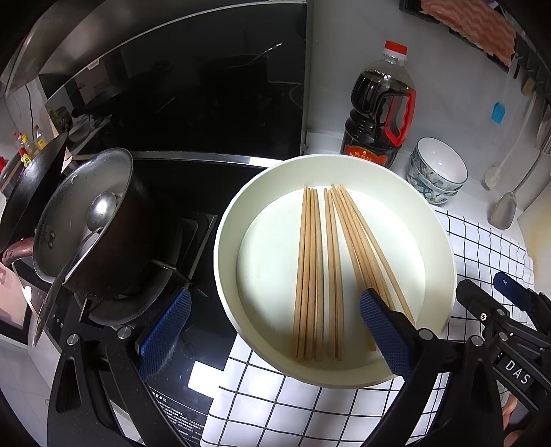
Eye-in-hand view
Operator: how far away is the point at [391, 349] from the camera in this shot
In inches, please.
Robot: 2.7
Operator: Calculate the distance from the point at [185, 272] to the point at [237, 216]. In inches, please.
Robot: 4.4
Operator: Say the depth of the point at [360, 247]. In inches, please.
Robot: 10.4
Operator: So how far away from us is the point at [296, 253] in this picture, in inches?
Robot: 10.5
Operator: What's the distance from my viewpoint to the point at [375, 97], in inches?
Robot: 8.6
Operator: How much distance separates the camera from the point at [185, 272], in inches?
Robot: 10.7
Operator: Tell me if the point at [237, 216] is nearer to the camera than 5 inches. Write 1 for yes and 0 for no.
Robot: 0
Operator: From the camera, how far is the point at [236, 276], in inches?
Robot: 9.8
